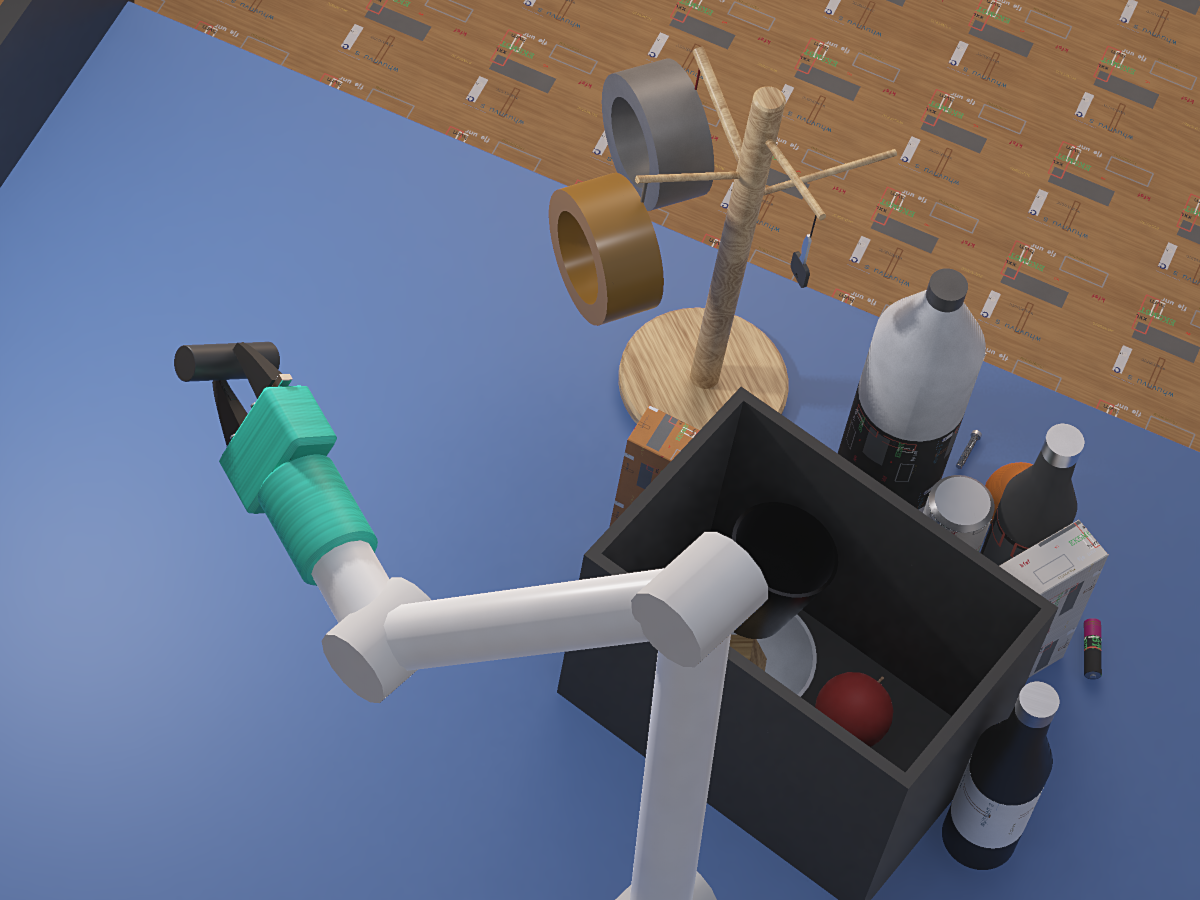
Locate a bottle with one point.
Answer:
(1002, 782)

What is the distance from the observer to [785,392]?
2.999 meters

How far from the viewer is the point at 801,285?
2.717 metres

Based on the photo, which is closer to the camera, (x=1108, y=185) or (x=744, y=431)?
(x=744, y=431)

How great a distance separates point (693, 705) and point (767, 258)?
1765 millimetres

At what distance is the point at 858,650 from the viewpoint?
288.6 cm

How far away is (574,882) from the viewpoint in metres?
2.754

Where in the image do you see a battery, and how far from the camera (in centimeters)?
[1092, 649], 289.6 centimeters

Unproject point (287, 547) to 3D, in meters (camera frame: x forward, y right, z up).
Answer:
(2.473, -0.218, -0.068)

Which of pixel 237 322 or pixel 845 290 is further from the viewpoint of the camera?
pixel 845 290

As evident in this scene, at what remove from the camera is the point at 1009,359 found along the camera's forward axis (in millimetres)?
4008

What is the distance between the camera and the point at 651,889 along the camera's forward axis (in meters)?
2.545

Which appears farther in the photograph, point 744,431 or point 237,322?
point 237,322

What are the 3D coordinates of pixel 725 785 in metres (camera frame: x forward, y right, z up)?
(2.761, 0.098, -0.261)

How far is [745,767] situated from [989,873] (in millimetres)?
228

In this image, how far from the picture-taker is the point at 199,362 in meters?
2.526

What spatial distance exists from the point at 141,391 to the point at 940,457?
2.181 feet

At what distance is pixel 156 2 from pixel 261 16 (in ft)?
0.405

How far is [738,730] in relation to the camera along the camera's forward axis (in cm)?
268.6
